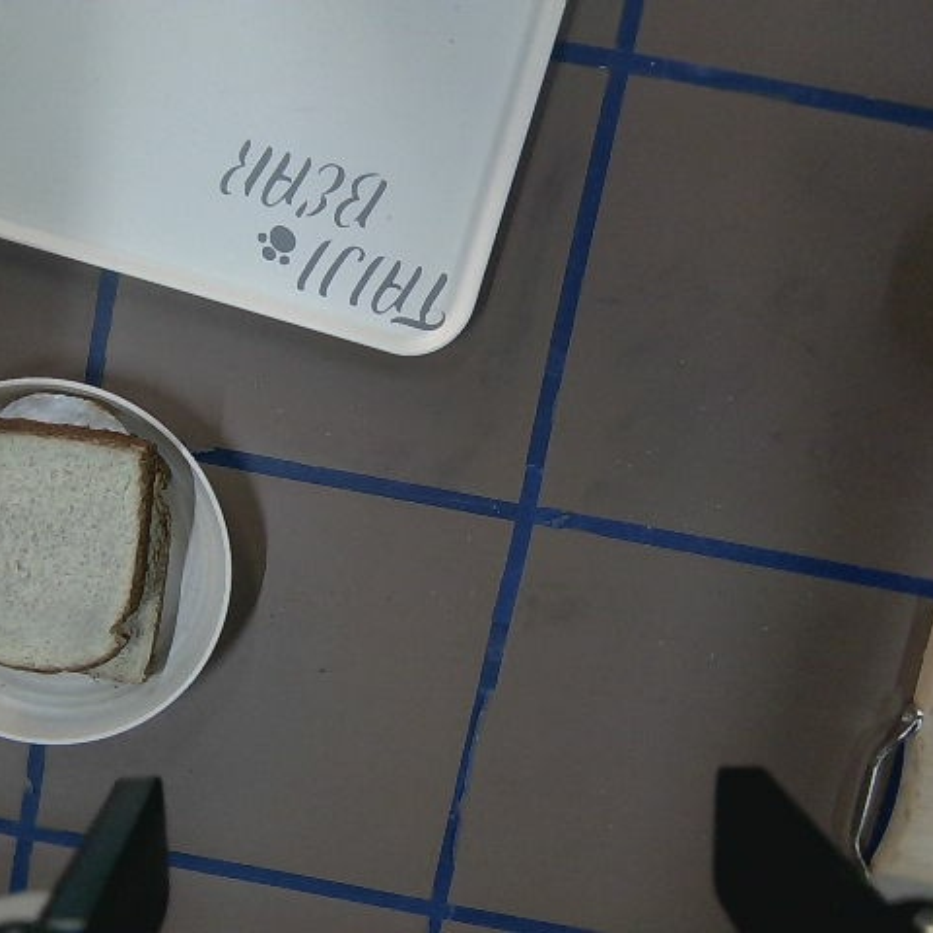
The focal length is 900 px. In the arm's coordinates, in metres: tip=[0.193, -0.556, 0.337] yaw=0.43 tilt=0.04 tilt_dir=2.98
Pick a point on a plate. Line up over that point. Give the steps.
Plate: at (10, 704)
Where the gripper would land: (414, 529)
Offset right in the image ≈ -0.229 m
Offset up in the image ≈ -0.097 m
Image right, in the arm's axes = (cos(yaw), sin(yaw)) = (cos(0.43), sin(0.43)) = (0.909, 0.417)
Image up, in the arm's axes = (-sin(yaw), cos(yaw)) = (-0.417, 0.909)
Move = offset right * image right + offset up * image up = -0.229 * (0.909, 0.417) + (-0.097) * (-0.417, 0.909) = (-0.168, -0.184) m
Target = tip + move = (0.193, -0.556) + (-0.168, -0.184) = (0.025, -0.740) m
Length of the move = sqrt((-0.168)^2 + (-0.184)^2) = 0.249 m
Lined up to begin with (within 0.02 m)? 0.249 >= 0.02, so no
